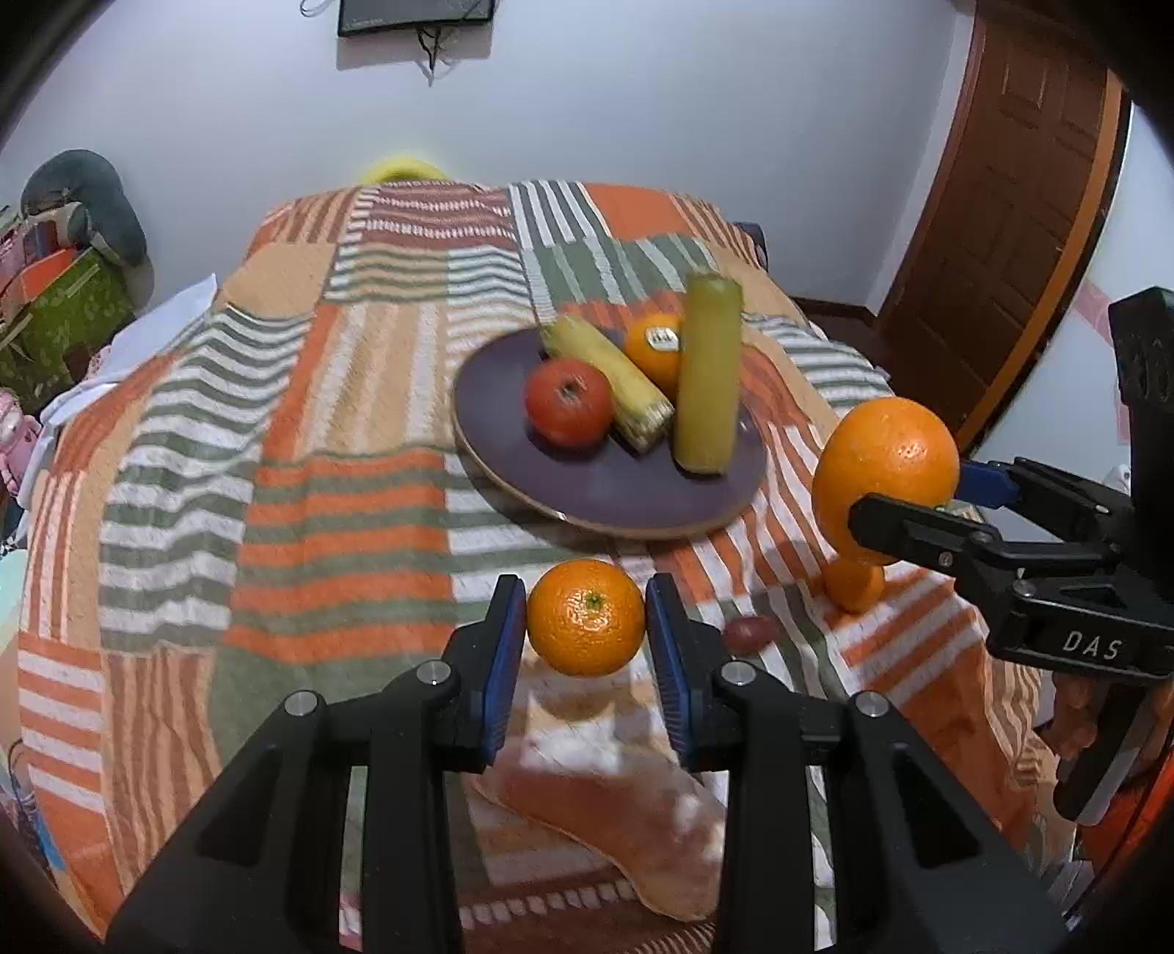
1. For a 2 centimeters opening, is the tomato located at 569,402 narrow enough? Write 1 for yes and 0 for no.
0
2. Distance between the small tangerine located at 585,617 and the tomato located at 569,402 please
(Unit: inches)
~5.4 inches
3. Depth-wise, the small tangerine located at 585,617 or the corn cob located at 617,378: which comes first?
the small tangerine
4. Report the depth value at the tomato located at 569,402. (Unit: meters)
~0.225 meters
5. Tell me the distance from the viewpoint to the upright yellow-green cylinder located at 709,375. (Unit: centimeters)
~23.6 centimeters
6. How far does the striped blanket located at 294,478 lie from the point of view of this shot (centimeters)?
~20.7 centimeters
